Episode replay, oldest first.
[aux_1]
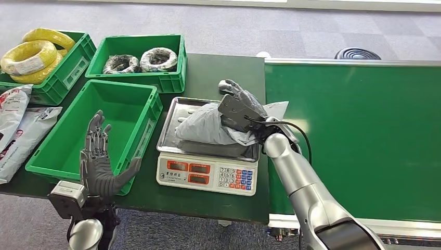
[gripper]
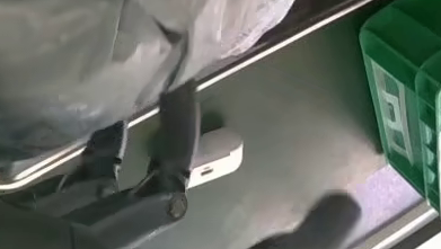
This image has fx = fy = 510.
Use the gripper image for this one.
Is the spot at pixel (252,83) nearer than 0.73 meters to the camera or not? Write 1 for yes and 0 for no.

1

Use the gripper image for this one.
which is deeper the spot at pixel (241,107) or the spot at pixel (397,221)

spot at pixel (397,221)

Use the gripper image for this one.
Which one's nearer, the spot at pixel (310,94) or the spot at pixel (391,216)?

spot at pixel (310,94)

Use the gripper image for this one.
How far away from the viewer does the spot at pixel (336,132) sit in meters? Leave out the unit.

0.559

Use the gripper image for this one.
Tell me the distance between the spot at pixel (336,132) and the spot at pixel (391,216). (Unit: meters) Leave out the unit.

2.008

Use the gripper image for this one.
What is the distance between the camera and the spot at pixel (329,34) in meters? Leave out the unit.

0.449

